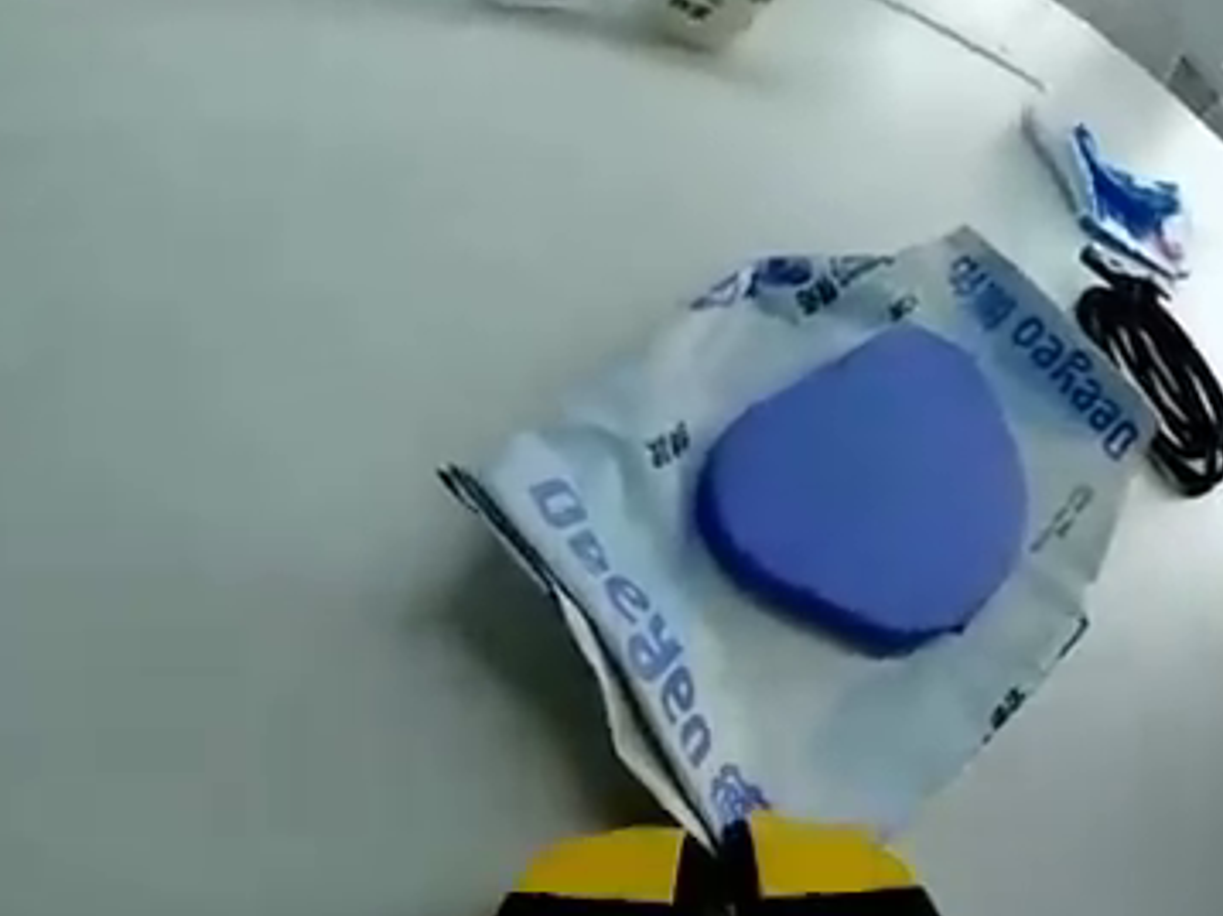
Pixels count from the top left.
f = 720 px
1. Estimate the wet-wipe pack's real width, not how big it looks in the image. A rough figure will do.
0.13 m.
